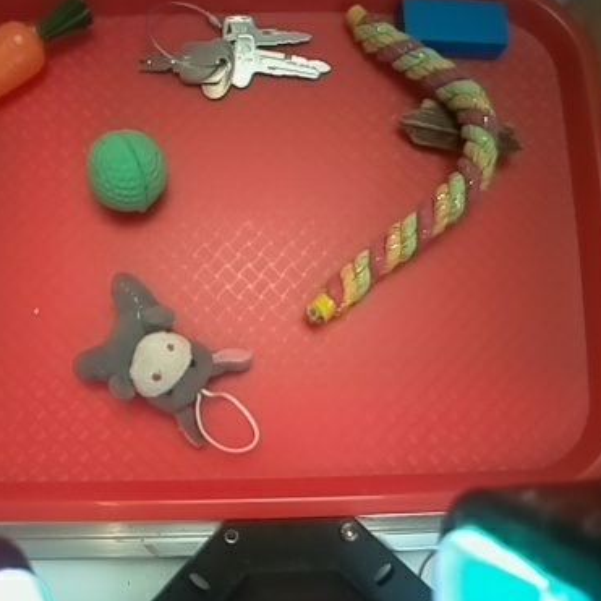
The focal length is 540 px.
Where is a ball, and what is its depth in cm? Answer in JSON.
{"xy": [125, 169], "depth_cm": 25.1}
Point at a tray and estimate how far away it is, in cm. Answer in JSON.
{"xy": [535, 423], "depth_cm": 27.4}
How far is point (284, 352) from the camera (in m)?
0.27
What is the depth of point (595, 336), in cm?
27.3
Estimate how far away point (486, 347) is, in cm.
27.6
